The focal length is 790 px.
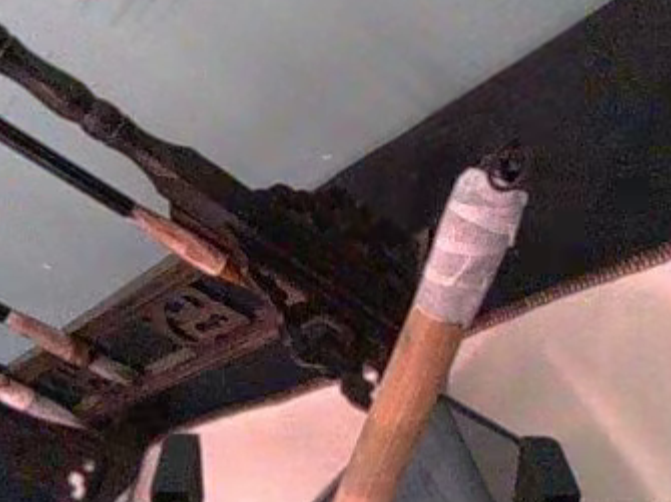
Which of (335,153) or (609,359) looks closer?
(609,359)

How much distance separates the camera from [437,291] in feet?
0.545

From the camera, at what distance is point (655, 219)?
0.880 feet

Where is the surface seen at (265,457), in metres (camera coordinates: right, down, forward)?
(-0.034, 0.098, 0.382)

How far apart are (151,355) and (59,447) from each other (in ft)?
0.403

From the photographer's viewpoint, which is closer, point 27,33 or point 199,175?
point 199,175

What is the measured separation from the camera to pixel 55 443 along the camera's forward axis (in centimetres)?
45.5

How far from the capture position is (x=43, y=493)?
0.604 m

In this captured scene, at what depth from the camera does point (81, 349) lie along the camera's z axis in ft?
1.178

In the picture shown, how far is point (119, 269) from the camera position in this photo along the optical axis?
2.077 ft

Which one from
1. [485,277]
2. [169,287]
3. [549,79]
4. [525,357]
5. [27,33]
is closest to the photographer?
[485,277]

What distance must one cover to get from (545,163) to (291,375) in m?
0.164

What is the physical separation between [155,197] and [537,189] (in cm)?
30.4

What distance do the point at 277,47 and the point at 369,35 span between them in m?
0.051

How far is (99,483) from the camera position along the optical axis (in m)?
0.465

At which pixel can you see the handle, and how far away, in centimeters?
(393, 405), 18.0 centimeters

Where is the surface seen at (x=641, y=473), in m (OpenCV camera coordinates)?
(0.086, 0.063, 0.226)

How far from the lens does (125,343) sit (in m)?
0.370
